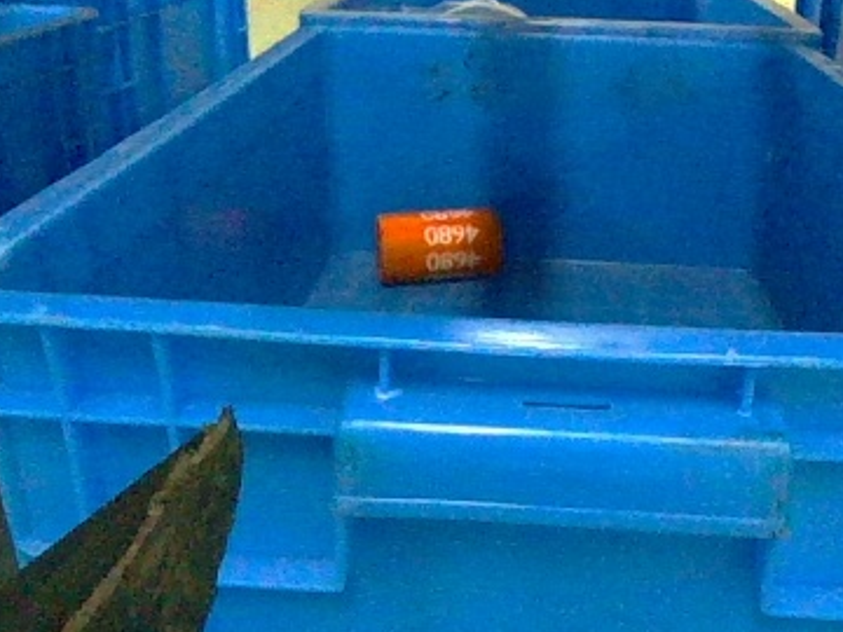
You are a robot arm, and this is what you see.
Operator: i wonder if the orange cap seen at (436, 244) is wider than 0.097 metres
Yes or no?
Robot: no
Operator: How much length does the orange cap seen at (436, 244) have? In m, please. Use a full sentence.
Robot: Judging from the image, the orange cap seen at (436, 244) is about 0.083 metres long.
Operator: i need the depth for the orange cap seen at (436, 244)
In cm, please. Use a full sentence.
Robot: The depth of the orange cap seen at (436, 244) is 59.7 centimetres.
